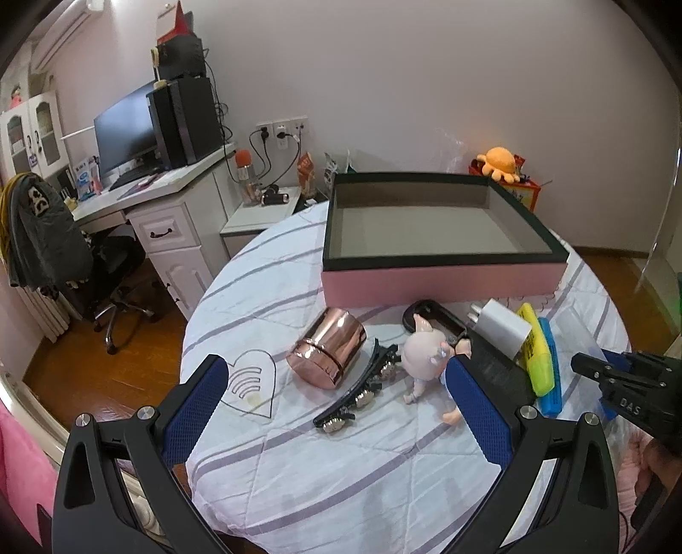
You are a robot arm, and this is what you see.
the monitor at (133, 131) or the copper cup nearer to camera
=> copper cup
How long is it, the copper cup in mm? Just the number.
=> 62
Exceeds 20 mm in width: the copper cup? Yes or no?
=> Yes
